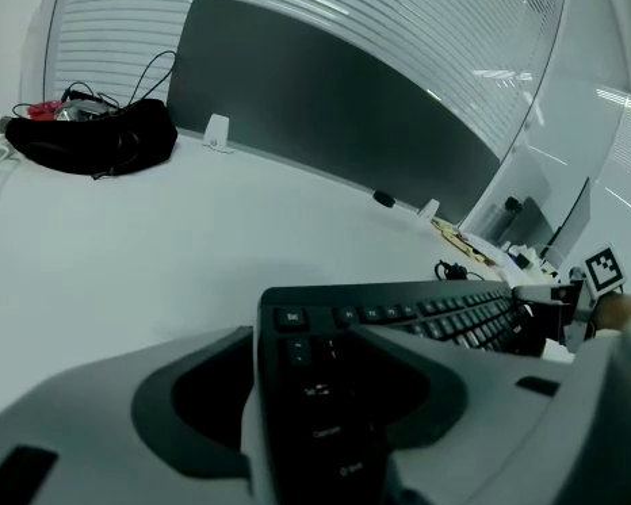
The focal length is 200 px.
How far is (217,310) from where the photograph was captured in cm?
12.3

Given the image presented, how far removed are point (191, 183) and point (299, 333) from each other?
0.20 metres

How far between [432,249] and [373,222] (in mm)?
140

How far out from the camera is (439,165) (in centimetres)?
42.0

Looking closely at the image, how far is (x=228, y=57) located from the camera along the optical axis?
21.9 centimetres

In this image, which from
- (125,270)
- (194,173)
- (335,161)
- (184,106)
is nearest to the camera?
(125,270)

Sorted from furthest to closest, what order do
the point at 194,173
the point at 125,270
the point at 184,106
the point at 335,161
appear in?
the point at 335,161 → the point at 184,106 → the point at 194,173 → the point at 125,270

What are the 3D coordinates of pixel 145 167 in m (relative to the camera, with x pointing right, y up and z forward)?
(-0.201, 0.097, 0.182)

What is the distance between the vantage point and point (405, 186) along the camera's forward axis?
447mm

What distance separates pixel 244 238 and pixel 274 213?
0.206 feet

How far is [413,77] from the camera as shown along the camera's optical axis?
311 mm

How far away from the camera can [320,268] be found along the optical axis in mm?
196

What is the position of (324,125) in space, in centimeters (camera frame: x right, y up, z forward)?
(1.9, 23.0, 32.7)

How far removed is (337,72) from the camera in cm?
26.5

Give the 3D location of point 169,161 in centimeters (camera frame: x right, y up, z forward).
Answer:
(-19.3, 11.7, 21.5)

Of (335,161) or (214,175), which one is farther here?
(335,161)

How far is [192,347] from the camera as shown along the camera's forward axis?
74mm

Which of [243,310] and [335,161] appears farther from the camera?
[335,161]

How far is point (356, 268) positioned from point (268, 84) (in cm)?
31.8

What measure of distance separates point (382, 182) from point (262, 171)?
271 millimetres

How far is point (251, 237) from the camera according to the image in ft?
0.61

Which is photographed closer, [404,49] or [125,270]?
[125,270]

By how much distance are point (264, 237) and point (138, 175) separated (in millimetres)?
164
